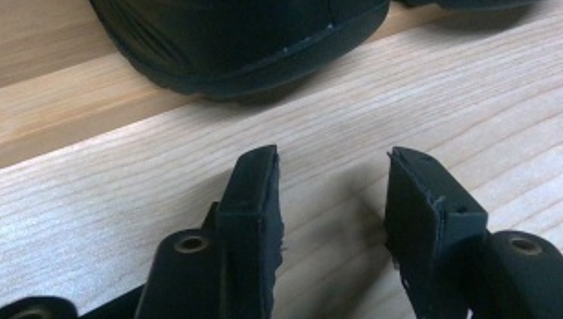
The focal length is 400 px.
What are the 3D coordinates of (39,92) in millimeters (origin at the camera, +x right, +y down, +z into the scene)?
(-71, -20, 119)

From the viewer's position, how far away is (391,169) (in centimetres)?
8.9

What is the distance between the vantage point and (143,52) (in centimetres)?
11.0

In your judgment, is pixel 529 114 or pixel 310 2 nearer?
pixel 310 2

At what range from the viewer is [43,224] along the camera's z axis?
0.361ft

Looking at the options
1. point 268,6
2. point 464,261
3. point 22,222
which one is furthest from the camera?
point 22,222

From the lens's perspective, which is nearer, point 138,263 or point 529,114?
point 138,263

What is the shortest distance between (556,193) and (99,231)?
0.131 meters

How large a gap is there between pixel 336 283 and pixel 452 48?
0.309 feet

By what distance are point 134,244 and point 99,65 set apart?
0.057 m

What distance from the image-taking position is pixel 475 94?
131 millimetres

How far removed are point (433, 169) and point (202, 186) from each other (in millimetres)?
64

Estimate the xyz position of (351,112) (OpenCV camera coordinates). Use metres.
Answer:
(0.022, -0.015, 0.128)

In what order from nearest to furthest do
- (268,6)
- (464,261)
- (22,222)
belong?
(464,261)
(268,6)
(22,222)

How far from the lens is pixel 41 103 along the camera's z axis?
0.118 m

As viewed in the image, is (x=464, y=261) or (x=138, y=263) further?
(x=138, y=263)

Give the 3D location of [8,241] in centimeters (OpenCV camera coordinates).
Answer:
(-7.3, 2.2, 10.8)

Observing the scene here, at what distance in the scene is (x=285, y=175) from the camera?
4.60 inches

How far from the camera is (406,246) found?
3.21 inches

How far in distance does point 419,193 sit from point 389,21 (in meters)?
0.084

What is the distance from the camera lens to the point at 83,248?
0.106 m

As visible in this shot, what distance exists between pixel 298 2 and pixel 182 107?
55mm

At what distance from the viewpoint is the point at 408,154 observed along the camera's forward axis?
87 millimetres
